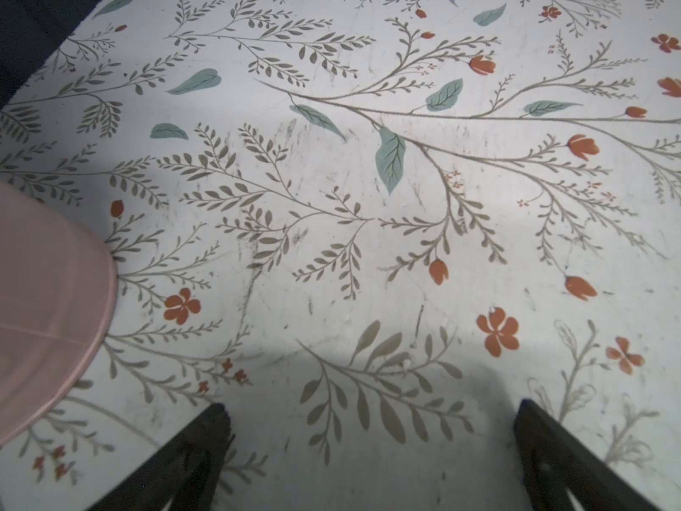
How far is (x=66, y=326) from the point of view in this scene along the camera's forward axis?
0.365ft

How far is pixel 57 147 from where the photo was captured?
0.569 ft

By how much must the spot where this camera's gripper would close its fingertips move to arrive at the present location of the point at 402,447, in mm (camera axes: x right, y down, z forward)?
(12, 10, 0)

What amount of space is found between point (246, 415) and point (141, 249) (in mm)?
87

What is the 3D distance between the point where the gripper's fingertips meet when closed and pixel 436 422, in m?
0.03

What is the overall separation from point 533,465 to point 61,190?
23.0cm

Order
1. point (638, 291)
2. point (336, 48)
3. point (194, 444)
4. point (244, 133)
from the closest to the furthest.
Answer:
point (194, 444), point (638, 291), point (244, 133), point (336, 48)

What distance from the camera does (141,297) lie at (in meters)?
0.13

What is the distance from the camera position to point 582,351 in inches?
3.90

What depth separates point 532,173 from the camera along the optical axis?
0.13 metres

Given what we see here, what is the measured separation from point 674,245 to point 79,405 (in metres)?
0.24

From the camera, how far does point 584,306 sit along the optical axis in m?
0.10

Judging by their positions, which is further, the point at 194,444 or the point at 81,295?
the point at 81,295

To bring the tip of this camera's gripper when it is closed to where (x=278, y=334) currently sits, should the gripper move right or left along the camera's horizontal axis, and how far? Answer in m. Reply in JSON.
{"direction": "left", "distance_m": 0.033}

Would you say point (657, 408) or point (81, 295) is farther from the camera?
point (81, 295)

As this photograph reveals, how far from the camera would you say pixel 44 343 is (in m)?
0.11

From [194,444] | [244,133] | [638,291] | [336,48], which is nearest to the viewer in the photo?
[194,444]

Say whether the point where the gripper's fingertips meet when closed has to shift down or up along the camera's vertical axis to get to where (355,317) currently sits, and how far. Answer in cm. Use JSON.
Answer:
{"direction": "up", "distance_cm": 2.7}

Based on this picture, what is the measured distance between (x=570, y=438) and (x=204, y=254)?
0.473 ft

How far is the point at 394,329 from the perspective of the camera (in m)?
0.11

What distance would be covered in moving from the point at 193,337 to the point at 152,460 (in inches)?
1.90

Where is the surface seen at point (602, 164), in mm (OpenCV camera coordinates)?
(130, -42, 130)

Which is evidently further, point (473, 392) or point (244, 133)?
point (244, 133)

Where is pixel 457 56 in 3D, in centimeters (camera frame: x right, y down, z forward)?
(7.3, -11.6, 17.2)

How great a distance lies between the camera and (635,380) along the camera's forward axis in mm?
93

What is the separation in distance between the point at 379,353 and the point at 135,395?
9.2cm

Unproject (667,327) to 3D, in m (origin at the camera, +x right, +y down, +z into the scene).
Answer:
(0.125, 0.026, 0.098)
